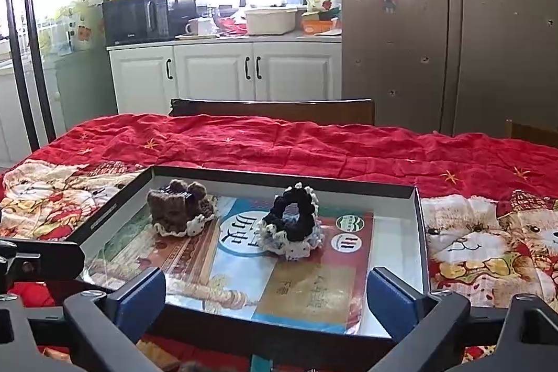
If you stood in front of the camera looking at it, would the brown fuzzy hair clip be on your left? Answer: No
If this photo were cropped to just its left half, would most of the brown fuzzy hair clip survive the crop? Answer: Yes
